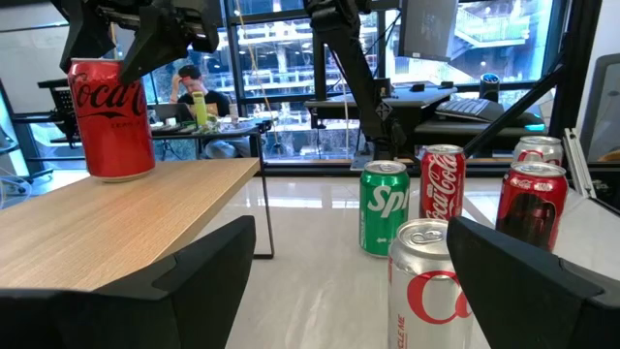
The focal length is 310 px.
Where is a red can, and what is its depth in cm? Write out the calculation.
Position in the image: (108, 101)
Edges: (100, 59), (126, 179)
Apparent size = sqrt((126 - 100)^2 + (179 - 59)^2) = 123 px
Physical size ≈ 11.8 cm
Distance = focal length * physical size / apparent size = 310 * 11.8 / 123 = 29.7 cm
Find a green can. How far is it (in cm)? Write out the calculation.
Position in the image: (384, 182)
Edges: (382, 256), (385, 161)
Apparent size = sqrt((385 - 382)^2 + (256 - 161)^2) = 95 px
Physical size ≈ 12.5 cm
Distance = focal length * physical size / apparent size = 310 * 12.5 / 95 = 40.8 cm
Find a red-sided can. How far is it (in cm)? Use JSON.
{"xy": [442, 177], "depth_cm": 46.0}
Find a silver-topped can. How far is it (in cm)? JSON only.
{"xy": [539, 148], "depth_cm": 48.0}
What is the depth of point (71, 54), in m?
0.301
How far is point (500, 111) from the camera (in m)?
1.056
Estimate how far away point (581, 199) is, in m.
0.560
